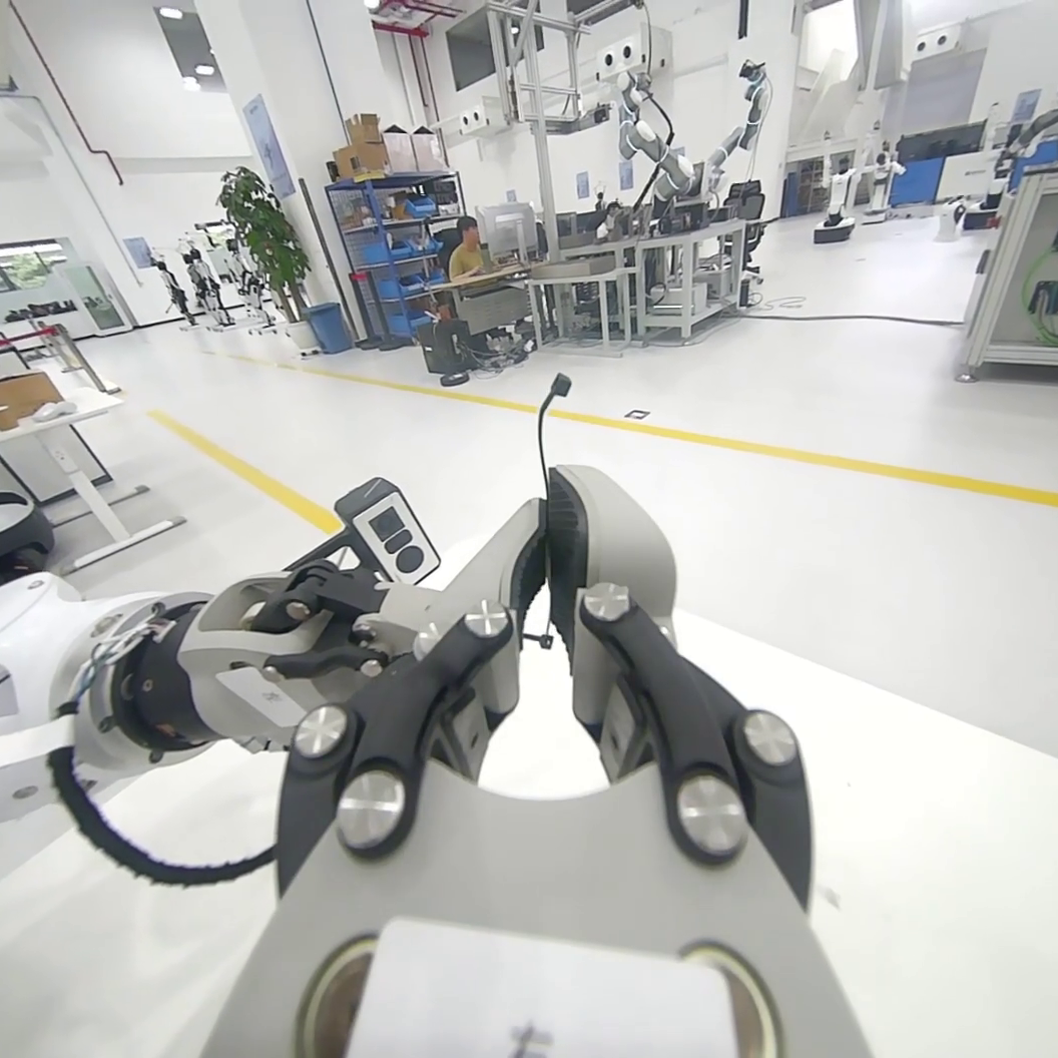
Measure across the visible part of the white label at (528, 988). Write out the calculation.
Real size: about 3.5 cm
Endpoints: (366, 988), (726, 988)
Apparent size = 726 - 366 = 360 px
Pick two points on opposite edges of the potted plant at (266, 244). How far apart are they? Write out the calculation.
Real size: about 54.1 cm
Endpoints: (250, 254), (294, 229)
Apparent size = sqrt((294 - 250)^2 + (254 - 229)^2) = 51 px
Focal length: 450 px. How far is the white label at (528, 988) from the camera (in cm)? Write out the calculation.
Distance = focal length * real size / apparent size = 450 * 3.5 / 360 = 4.4 cm
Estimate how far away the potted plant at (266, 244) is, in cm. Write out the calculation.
Distance = focal length * real size / apparent size = 450 * 54.1 / 51 = 477.4 cm
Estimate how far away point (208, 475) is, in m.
2.82
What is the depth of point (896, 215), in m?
5.75
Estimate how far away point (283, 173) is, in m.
4.53
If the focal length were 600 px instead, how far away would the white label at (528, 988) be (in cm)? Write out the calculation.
Distance = focal length * real size / apparent size = 600 * 3.5 / 360 = 5.8 cm
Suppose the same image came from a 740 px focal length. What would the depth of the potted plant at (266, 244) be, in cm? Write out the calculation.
Distance = focal length * real size / apparent size = 740 * 54.1 / 51 = 785.0 cm
